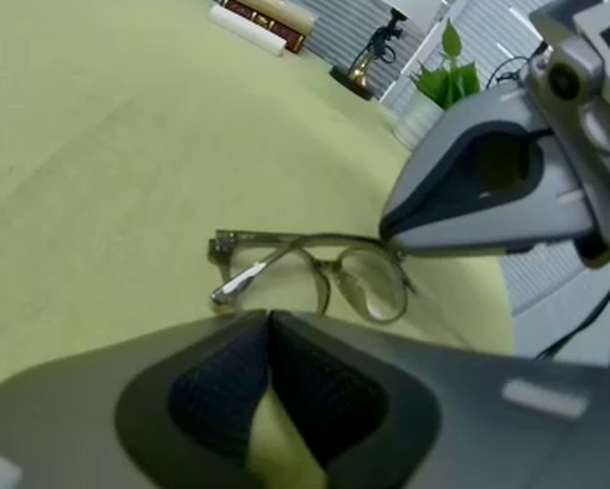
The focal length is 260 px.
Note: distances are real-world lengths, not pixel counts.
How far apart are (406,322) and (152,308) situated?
0.157m

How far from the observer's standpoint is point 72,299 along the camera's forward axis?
0.080 metres

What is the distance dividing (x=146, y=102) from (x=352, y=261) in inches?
7.49

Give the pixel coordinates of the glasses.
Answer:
[315,270]

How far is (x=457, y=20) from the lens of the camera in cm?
58.8

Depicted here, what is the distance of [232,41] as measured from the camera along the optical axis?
351 mm

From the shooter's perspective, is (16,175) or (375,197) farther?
(375,197)

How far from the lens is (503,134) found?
11.9 cm

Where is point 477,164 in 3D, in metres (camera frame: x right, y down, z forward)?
(0.101, -0.041, 0.138)

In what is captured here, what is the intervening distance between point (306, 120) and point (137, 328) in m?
0.277

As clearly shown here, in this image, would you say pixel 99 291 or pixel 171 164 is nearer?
pixel 99 291

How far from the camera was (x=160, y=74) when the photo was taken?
183mm

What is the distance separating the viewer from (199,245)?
125 mm

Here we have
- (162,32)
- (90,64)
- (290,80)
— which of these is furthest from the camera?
(290,80)

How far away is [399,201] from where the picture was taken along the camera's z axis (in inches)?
5.66

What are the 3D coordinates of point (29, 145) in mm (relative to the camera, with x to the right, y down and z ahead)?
(-144, -44, 87)

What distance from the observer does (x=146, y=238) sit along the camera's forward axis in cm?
11.0

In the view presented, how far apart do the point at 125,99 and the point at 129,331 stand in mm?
161
